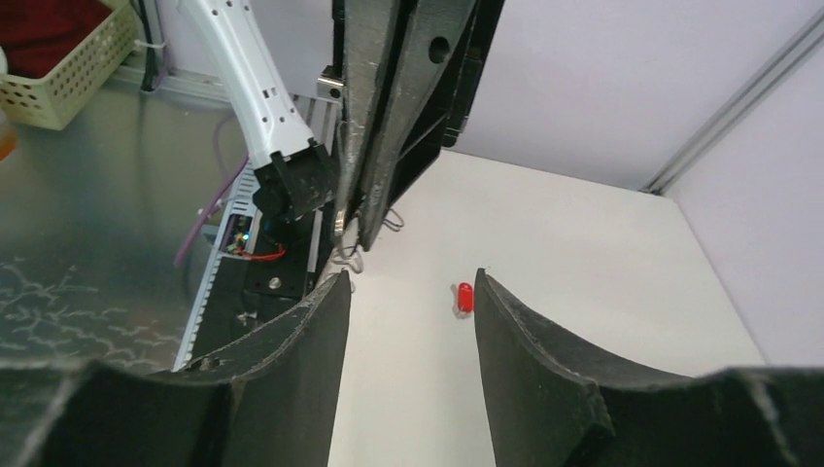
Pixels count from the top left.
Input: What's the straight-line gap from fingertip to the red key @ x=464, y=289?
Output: 0.449 metres
